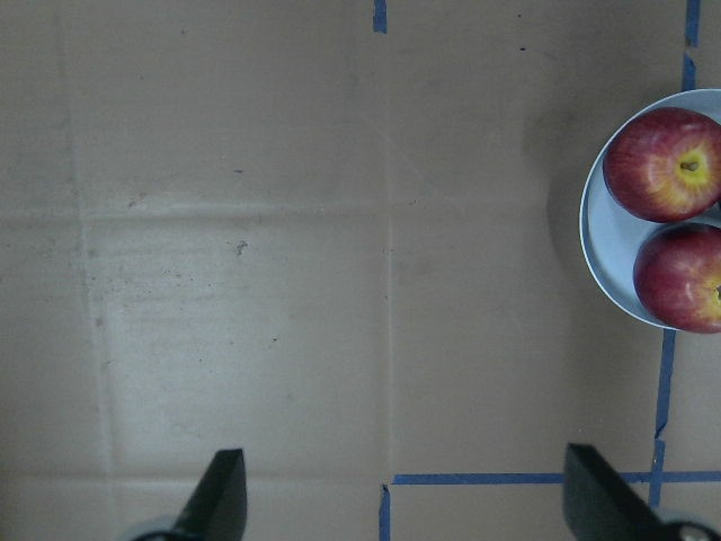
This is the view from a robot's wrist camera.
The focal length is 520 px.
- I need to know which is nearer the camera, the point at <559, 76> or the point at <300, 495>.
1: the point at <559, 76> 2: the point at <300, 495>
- 1: the point at <559, 76>
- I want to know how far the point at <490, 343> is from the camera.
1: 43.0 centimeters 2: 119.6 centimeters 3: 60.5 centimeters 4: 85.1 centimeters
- 1: 43.0 centimeters
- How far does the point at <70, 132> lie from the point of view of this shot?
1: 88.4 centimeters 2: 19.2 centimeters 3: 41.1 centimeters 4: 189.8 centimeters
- 3: 41.1 centimeters
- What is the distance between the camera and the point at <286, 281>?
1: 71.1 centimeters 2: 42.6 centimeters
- 2: 42.6 centimeters
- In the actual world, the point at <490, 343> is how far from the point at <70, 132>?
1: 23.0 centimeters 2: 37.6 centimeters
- 2: 37.6 centimeters
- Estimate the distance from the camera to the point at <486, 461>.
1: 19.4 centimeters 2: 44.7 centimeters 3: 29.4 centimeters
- 2: 44.7 centimeters
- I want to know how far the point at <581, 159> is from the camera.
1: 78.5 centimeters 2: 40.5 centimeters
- 2: 40.5 centimeters
